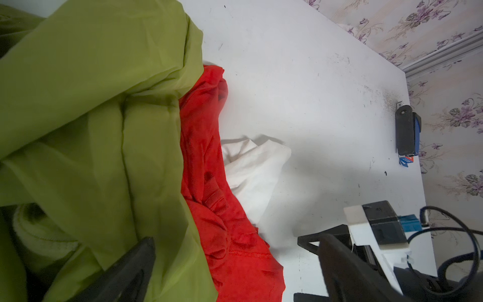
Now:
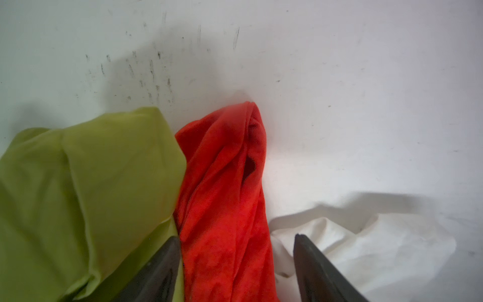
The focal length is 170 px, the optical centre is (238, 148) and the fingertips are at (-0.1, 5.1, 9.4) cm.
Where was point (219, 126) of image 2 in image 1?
[209, 70]
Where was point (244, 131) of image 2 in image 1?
[218, 81]
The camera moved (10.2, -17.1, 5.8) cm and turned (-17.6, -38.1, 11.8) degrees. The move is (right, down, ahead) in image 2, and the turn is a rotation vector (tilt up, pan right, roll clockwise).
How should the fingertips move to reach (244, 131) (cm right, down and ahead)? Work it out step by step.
Same point in image 1: (218, 81)
Lens distortion: small
Without the rotation = (218, 81) rotated by (17.6, 38.1, -11.8) degrees = (324, -14)
Disparity in y = -14 - 131 = -145 px
Pixels from centre = -14 - 148 = -162 px
Depth = (focal length × move down - pixels from centre × move ahead) / disparity = (170 × (-17.1) - (-162) × 5.8) / (-145) = (-2907 - (-939.6)) / (-145) = -1967.4 / (-145) = 13.6 cm
Right of the camera = (x - centre x) × depth / focal length = (244 - 238) × 13.6 / 170 = 0.5 cm
Down from the camera = (y - centre y) × depth / focal length = (131 - 148) × 13.6 / 170 = -1.4 cm
Offset = (right, down, depth) - fingertips = (0.5, -1.4, 13.6) - (-0.1, 5.1, 9.4) = (0.6, -6.5, 4.2) cm
Between the fingers? no
